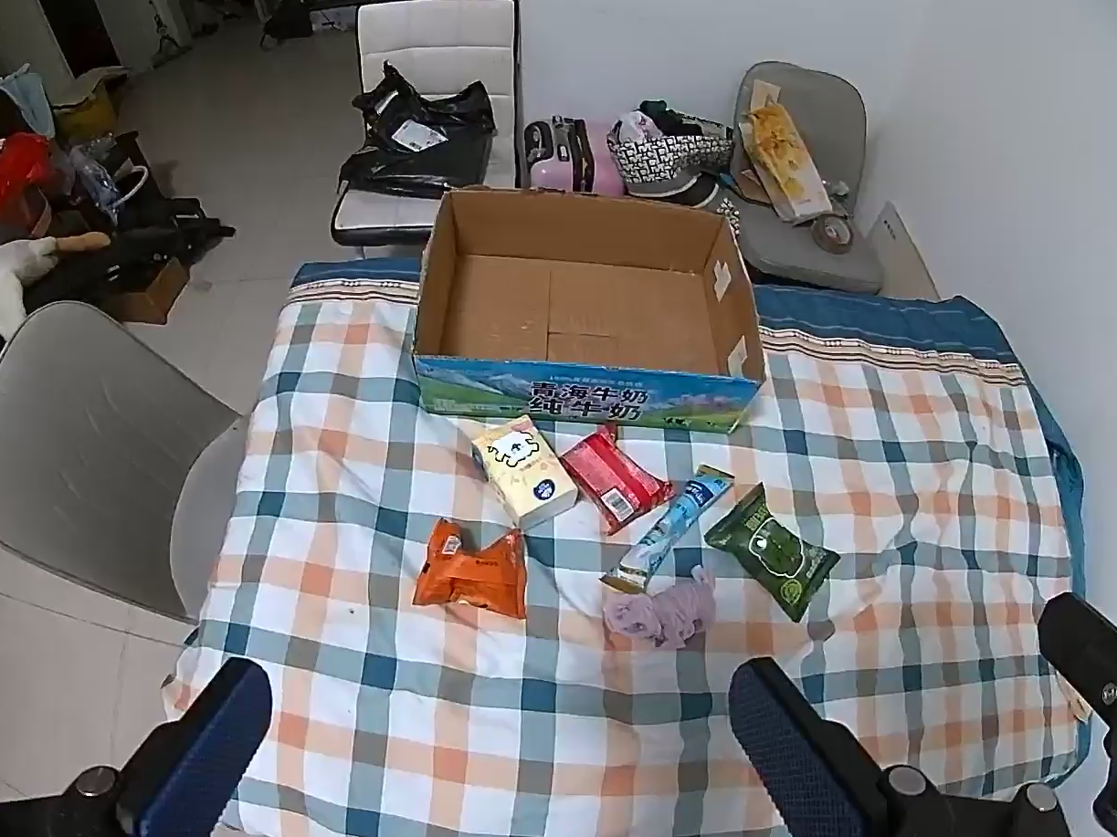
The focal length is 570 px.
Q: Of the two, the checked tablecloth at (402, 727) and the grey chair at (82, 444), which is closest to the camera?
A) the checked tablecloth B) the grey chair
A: A
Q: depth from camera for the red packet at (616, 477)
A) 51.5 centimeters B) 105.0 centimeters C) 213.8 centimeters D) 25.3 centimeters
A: A
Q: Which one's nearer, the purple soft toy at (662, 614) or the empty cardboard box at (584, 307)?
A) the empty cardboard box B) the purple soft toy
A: B
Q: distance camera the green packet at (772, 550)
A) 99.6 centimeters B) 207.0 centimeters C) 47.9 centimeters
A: C
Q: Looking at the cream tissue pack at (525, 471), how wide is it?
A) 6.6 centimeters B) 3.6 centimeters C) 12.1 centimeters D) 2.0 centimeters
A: A
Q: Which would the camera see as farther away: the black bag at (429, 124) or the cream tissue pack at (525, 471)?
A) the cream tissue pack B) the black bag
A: B
